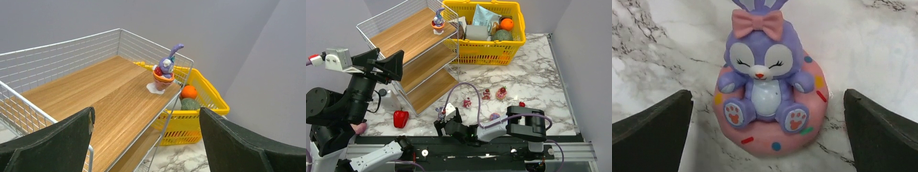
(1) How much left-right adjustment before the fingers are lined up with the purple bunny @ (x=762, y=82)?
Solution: 1 millimetre to the left or so.
